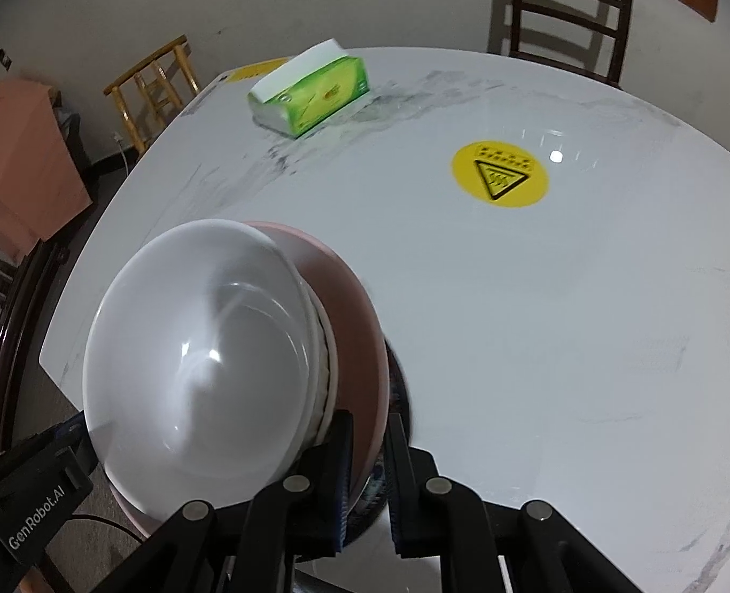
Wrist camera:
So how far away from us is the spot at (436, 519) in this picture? ~6.3 centimeters
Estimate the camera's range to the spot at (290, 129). ~35.4 centimeters
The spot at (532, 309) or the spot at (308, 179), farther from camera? the spot at (308, 179)
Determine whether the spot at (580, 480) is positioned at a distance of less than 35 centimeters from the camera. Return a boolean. true
